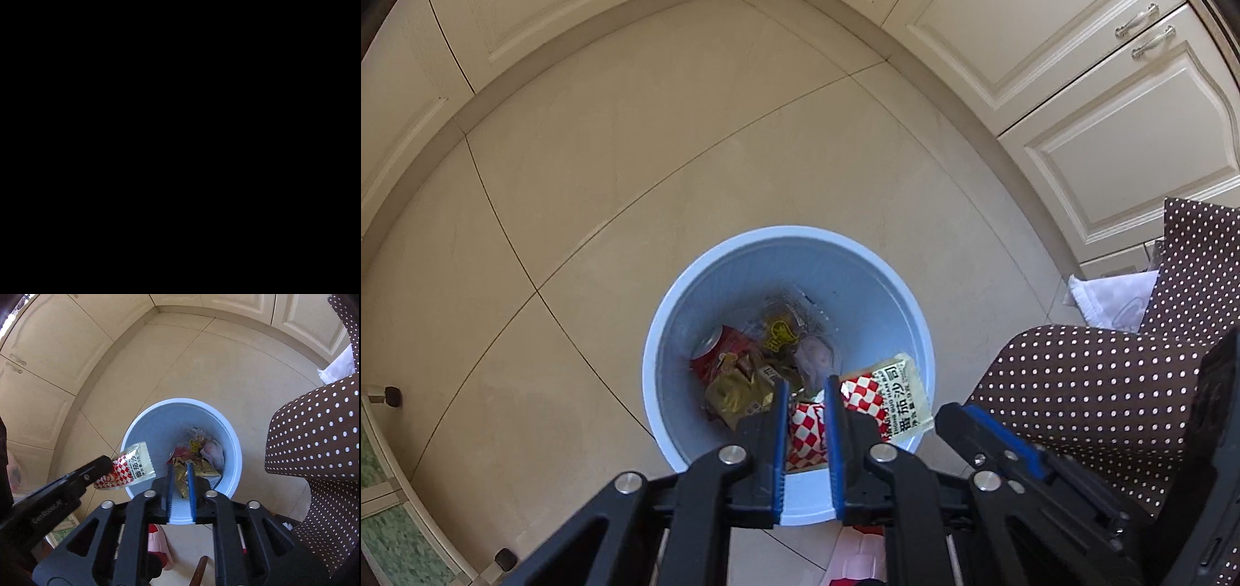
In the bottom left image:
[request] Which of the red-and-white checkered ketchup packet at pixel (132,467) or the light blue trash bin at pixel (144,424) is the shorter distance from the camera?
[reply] The red-and-white checkered ketchup packet is in front.
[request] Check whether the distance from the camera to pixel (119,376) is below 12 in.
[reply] no
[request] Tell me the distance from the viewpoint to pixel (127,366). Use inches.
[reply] It's roughly 27.0 in from the lens.
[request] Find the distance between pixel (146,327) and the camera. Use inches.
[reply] Pixel (146,327) sits about 29.3 in away.
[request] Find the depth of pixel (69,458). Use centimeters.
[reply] 69.9 cm from the camera.
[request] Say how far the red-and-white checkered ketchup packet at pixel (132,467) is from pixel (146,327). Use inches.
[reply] Best guess: 39.4 in.
